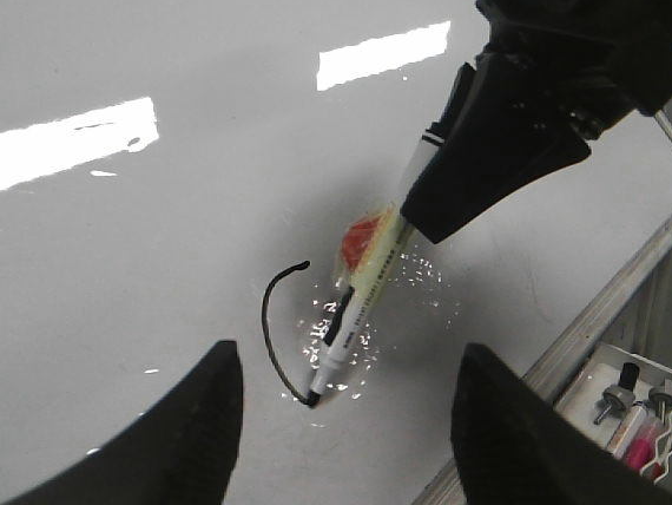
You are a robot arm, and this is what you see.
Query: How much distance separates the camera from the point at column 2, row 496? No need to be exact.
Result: about 200 millimeters
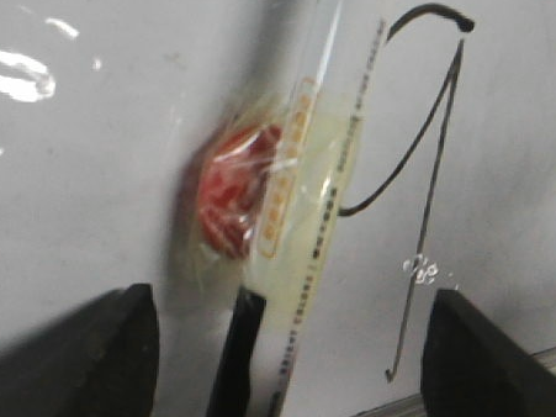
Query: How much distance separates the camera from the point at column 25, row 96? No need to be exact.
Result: about 105 millimeters
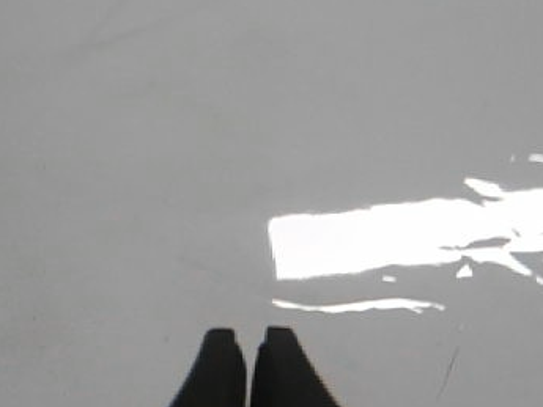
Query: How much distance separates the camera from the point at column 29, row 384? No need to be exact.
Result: about 237 millimeters
